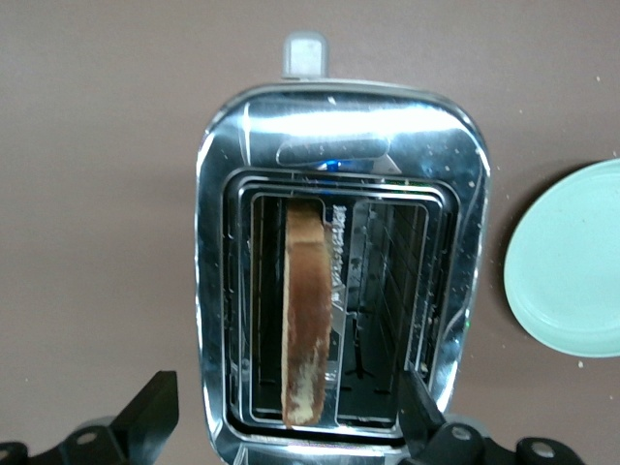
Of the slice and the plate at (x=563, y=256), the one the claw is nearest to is the slice.
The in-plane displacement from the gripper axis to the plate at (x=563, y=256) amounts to 25.7 cm right and 2.5 cm up.
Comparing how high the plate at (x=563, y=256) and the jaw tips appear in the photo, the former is higher.
